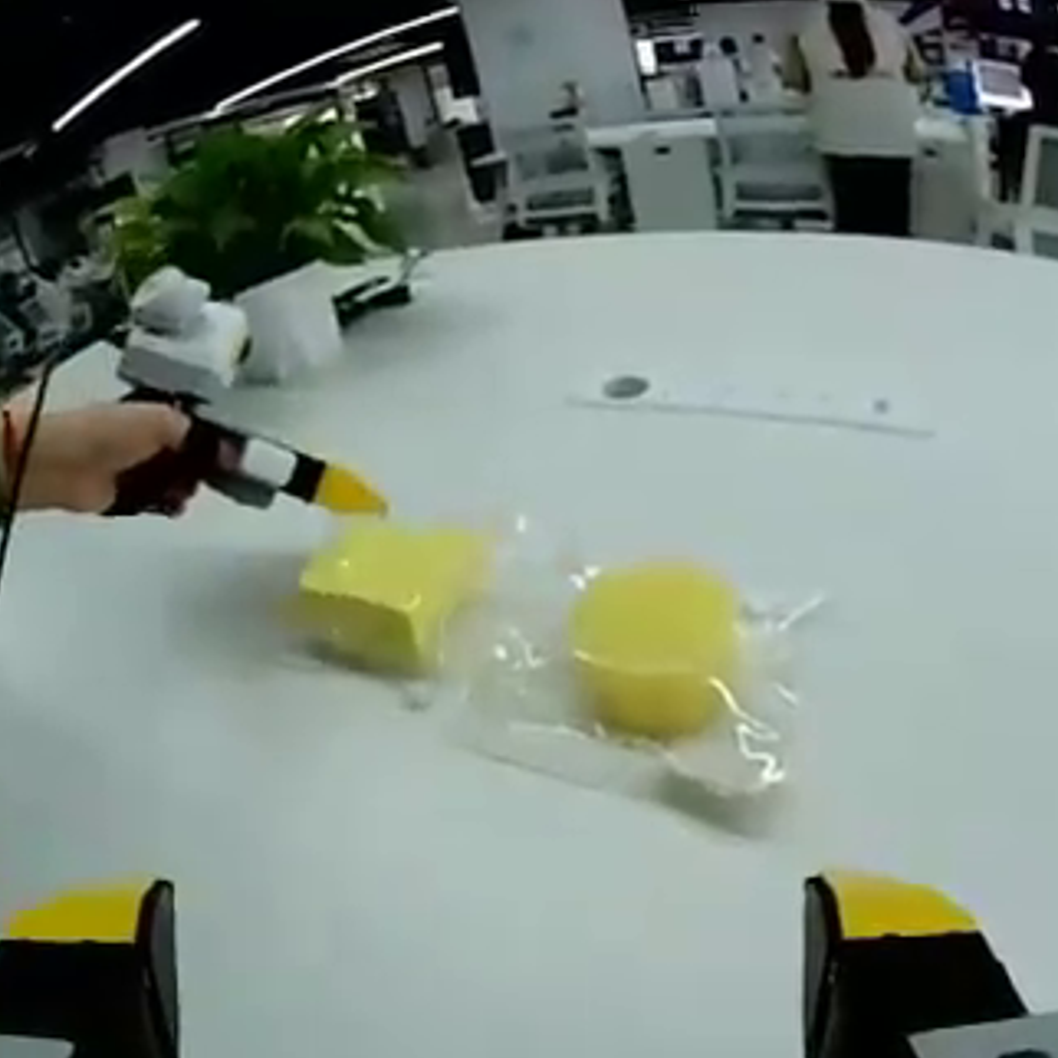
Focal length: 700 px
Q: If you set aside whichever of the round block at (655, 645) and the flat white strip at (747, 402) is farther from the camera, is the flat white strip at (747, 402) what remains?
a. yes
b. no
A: b
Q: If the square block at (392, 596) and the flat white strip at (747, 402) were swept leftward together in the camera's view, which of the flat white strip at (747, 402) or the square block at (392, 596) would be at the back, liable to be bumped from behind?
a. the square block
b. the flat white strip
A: b
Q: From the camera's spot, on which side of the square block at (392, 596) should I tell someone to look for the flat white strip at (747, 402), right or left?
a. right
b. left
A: a
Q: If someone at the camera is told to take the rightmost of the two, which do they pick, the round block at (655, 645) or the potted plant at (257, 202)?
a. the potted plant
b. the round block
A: b
